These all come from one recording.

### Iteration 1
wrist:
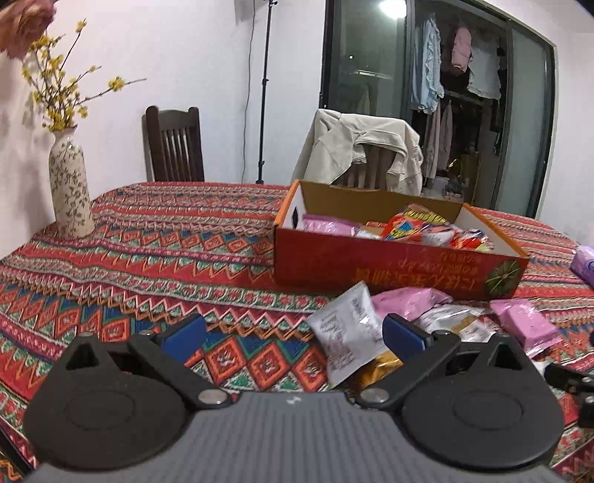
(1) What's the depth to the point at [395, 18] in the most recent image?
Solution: approximately 149.9 cm
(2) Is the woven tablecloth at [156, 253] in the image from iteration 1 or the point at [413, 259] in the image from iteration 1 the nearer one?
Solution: the point at [413, 259] in the image from iteration 1

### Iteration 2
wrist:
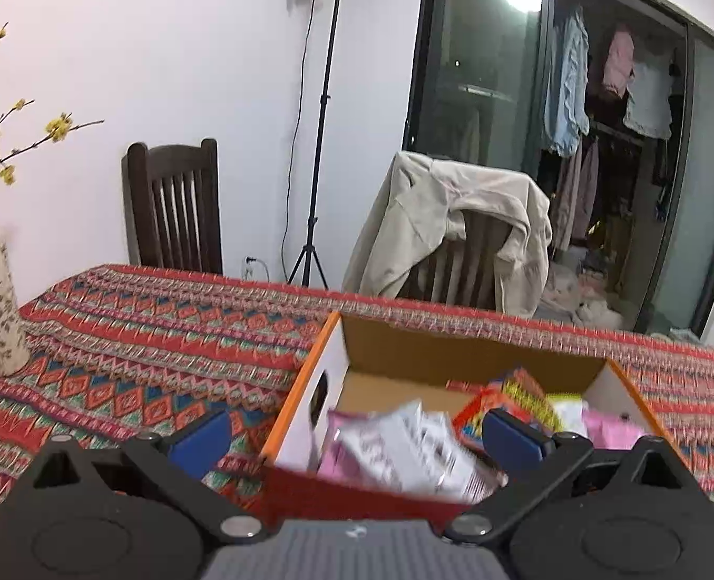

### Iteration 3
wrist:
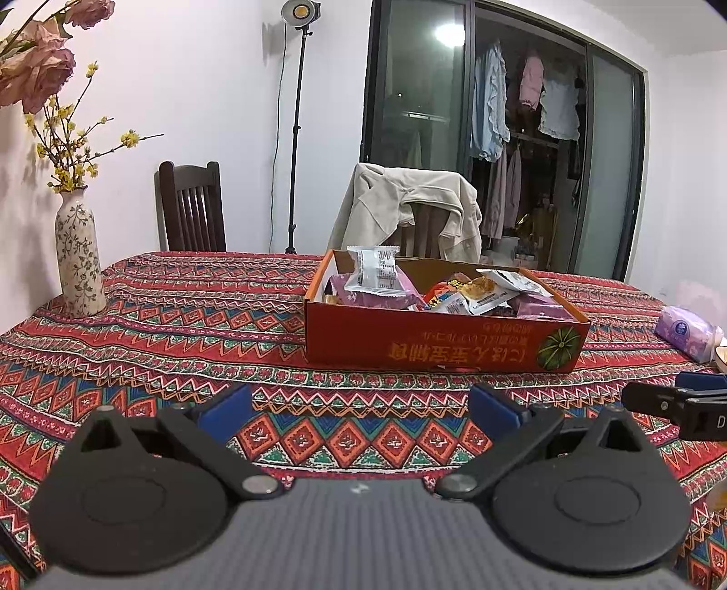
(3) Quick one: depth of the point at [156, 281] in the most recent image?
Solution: approximately 54.5 cm
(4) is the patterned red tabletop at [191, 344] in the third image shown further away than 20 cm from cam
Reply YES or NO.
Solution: YES
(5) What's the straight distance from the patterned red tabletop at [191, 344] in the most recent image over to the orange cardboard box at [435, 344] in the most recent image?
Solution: approximately 27.6 cm
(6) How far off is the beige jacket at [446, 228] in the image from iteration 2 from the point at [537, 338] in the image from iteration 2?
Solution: approximately 60.9 cm
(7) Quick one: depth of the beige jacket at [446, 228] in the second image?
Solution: approximately 111.9 cm
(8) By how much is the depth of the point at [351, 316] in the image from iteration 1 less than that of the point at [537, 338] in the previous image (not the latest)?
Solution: 34.8 cm
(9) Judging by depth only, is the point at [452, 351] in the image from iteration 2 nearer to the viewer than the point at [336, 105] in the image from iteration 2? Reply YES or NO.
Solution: YES
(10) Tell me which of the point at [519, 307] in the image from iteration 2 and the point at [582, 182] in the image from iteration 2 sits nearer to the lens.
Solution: the point at [519, 307] in the image from iteration 2
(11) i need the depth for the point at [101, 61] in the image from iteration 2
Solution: approximately 52.2 cm
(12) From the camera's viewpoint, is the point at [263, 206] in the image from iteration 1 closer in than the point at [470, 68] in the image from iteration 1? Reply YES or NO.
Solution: YES
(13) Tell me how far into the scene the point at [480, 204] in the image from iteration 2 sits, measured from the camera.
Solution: approximately 108.7 cm
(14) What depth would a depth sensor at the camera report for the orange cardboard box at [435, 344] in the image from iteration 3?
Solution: approximately 34.1 cm
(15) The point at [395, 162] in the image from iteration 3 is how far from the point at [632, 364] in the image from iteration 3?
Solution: approximately 192.9 cm
